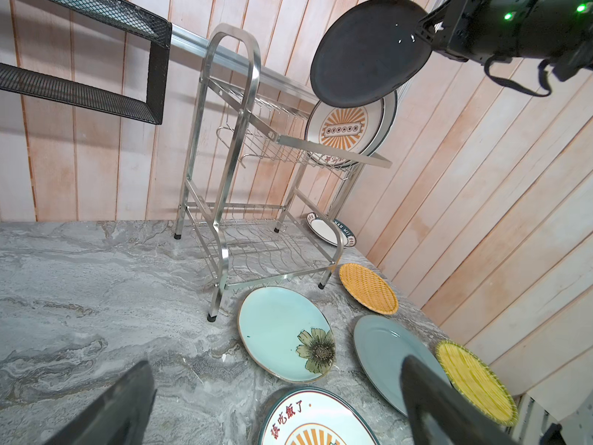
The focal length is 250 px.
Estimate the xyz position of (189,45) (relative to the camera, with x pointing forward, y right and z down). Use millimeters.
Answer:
(442, -196, -299)

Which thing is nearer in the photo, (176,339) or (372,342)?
(176,339)

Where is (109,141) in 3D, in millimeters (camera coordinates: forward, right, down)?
(474, -376, -153)

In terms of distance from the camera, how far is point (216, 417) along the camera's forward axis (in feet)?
1.064

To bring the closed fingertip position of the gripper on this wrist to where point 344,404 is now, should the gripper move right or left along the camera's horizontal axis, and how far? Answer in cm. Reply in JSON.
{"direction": "right", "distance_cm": 8.1}

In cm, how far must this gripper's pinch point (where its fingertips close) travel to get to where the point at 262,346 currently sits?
37.3

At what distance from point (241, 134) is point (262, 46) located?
0.336 m

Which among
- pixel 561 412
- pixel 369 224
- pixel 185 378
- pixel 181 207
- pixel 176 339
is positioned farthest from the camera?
pixel 369 224

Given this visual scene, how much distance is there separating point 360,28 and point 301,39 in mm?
269

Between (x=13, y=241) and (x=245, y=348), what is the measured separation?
438 mm

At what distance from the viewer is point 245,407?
1.147 ft

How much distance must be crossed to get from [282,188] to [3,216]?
2.126ft

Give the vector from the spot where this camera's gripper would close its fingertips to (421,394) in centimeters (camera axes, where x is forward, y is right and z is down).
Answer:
(-1.1, 4.8, 0.0)

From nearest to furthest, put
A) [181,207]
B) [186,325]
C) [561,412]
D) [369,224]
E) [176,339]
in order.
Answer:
1. [176,339]
2. [186,325]
3. [181,207]
4. [561,412]
5. [369,224]

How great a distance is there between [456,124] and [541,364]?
0.614 m

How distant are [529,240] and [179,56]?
0.891m

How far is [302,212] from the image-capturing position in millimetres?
947

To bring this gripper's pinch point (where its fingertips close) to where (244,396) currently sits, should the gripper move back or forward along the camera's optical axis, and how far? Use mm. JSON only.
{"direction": "forward", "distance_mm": 266}

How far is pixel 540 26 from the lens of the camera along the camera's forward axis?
0.852ft

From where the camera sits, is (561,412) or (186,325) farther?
(561,412)

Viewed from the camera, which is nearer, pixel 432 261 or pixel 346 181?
pixel 432 261

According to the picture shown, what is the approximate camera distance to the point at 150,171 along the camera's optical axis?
1.799 feet

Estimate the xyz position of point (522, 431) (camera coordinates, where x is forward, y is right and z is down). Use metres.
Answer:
(0.545, 0.465, 0.405)

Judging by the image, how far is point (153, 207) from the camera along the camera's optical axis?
1.935ft

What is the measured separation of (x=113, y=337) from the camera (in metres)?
0.345

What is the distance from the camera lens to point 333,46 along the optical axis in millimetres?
417

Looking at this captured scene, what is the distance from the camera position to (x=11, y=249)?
0.379 meters
